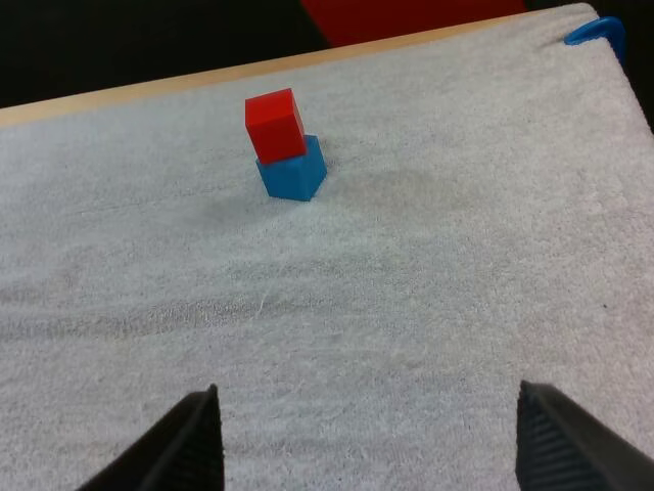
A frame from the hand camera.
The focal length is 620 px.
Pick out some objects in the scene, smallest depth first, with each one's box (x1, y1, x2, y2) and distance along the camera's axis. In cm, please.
red cube: [245, 88, 307, 165], 47.7 cm
blue cube: [256, 135, 326, 202], 50.5 cm
blue plastic clamp: [564, 16, 626, 65], 59.5 cm

